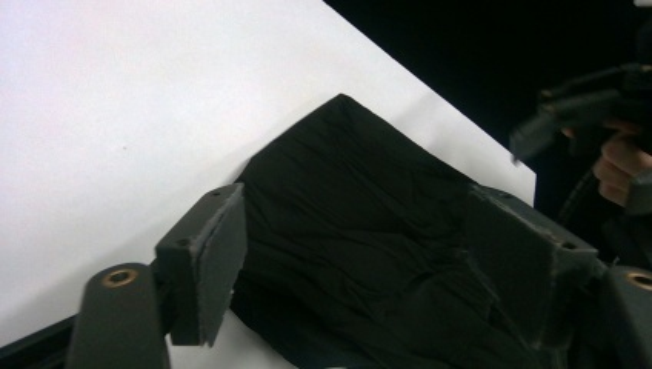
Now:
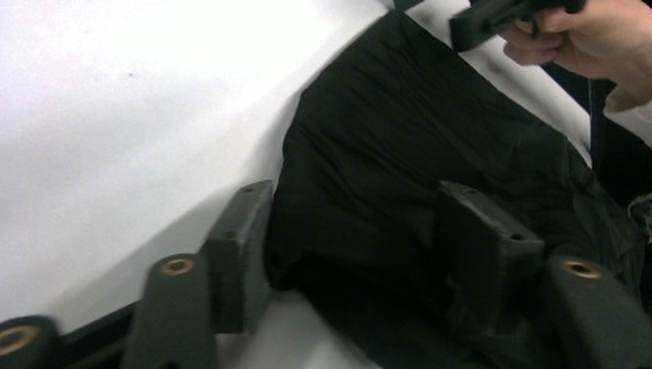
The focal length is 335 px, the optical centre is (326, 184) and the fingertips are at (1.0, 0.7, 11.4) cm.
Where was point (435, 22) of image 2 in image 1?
[381, 104]
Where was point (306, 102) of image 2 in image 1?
[251, 165]
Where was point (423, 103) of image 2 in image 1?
[357, 165]
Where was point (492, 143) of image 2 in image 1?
[417, 196]
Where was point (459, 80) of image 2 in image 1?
[393, 147]
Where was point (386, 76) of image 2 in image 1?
[327, 144]
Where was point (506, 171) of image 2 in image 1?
[427, 218]
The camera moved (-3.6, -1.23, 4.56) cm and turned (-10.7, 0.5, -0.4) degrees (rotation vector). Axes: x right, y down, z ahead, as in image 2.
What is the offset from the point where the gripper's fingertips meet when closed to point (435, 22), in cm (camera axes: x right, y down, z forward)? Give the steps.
Same point in image 1: (381, 104)
Lens distortion: small
Corrected for the turn = (381, 104) rotated by (10.7, -0.5, 0.4) degrees = (382, 35)
Parallax in x = 382 - 435 = -53 px
Pixels from centre = 382 - 326 = 56 px
Depth = (focal length × move right - pixels from centre × move ahead) / parallax = (335 × (-3.6) - 56 × 4.56) / (-53) = (-1206 - 255.36) / (-53) = -1461.36 / (-53) = 27.6 cm
Right of the camera ≈ 9.1 cm
Down from the camera ≈ -13.5 cm
From the fingertips = (right, down, depth) - fingertips = (9.1, -13.5, 27.6) - (1.0, 0.7, 11.4) = (8.1, -14.2, 16.2) cm
Between the fingers? no
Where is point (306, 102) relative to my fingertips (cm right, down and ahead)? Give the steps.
Same point in image 1: (251, 165)
Lens distortion: small
Corrected for the turn = (251, 165) rotated by (10.7, -0.5, 0.4) degrees = (246, 100)
Parallax in x = 246 - 306 = -60 px
Pixels from centre = 246 - 326 = -80 px
Depth = (focal length × move right - pixels from centre × move ahead) / parallax = (335 × (-3.6) - (-80) × 4.56) / (-60) = (-1206 - (-364.8)) / (-60) = -841.2 / (-60) = 14.0 cm
Right of the camera = (x - centre x) × depth / focal length = (306 - 326) × 14.0 / 335 = -0.8 cm
Down from the camera = (y - centre y) × depth / focal length = (102 - 184) × 14.0 / 335 = -3.4 cm
From the fingertips = (right, down, depth) - fingertips = (-0.8, -3.4, 14.0) - (1.0, 0.7, 11.4) = (-1.8, -4.1, 2.6) cm
Between the fingers? no
